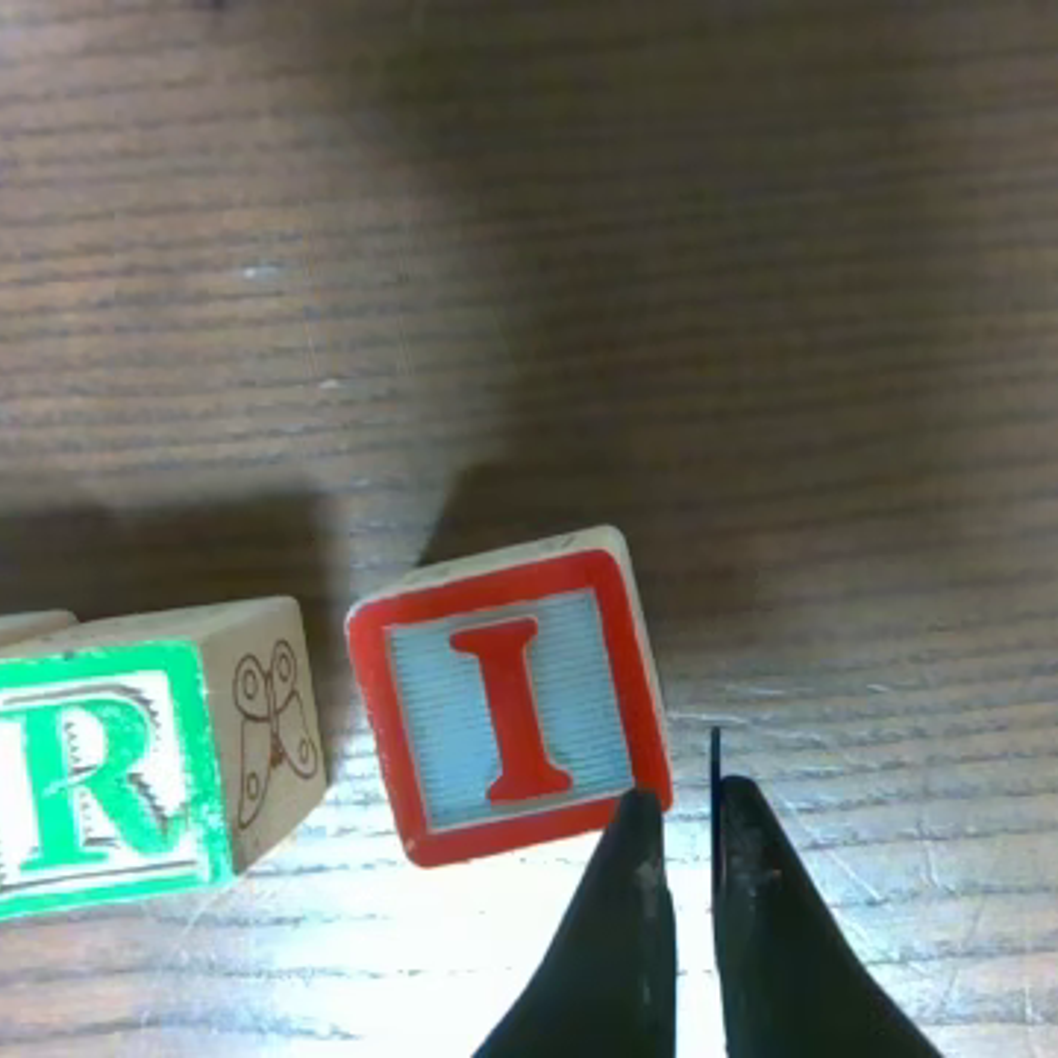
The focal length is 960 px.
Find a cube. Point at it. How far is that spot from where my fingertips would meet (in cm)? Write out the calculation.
Where the fingertips would meet: pixel (668, 875), depth ≈ 9.5 cm
Cube: pixel (498, 645), depth ≈ 10.1 cm
Ahead = object depth - fingertip depth = 10.1 - 9.5 = 0.6 cm
Right of the fingertips ≈ -1.8 cm
Down from the fingertips ≈ -2.2 cm
Straight-line distance = √(ahead² + right² + down²) = √(0.6² + (-1.8)² + (-2.2)²) = 2.9 cm
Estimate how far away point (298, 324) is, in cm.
12.7
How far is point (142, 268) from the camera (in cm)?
12.6
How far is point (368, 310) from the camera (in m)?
0.127
